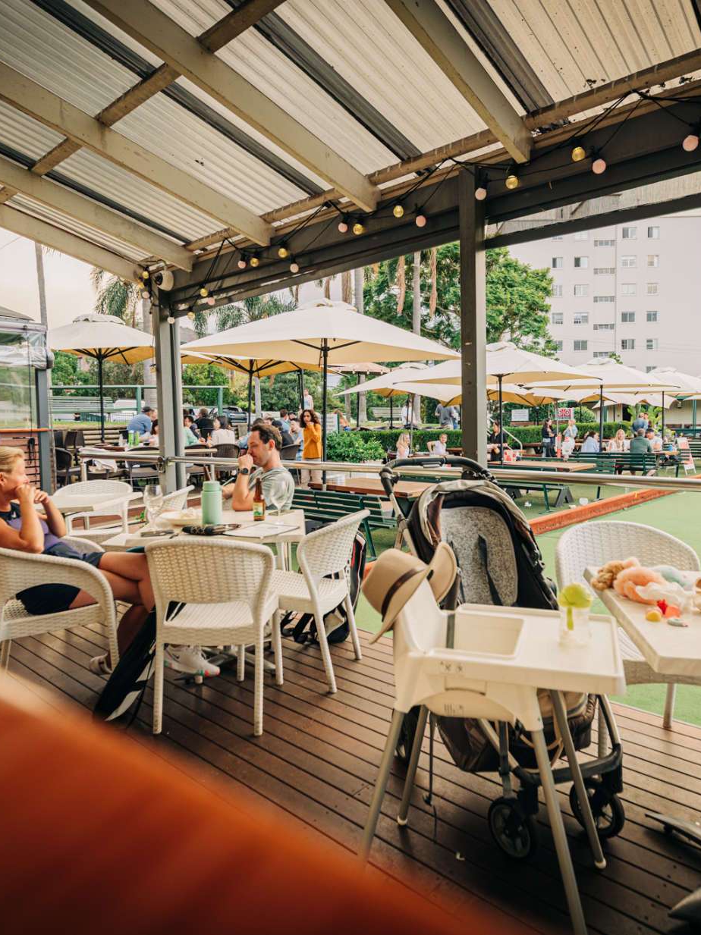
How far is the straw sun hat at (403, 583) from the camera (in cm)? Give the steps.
Edges: (447, 544), (370, 641)
True size: about 34.8 cm
Apparent size = sqrt((447 - 370)^2 + (641 - 544)^2) = 124 px
Focal length: about 610 px
Depth = focal length * true size / apparent size = 610 * 34.8 / 124 = 171.2 cm
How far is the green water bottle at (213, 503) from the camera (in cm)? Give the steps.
Edges: (212, 480), (212, 525)
True size: about 24.6 cm
Apparent size = 525 - 480 = 45 px
Depth = focal length * true size / apparent size = 610 * 24.6 / 45 = 333.5 cm
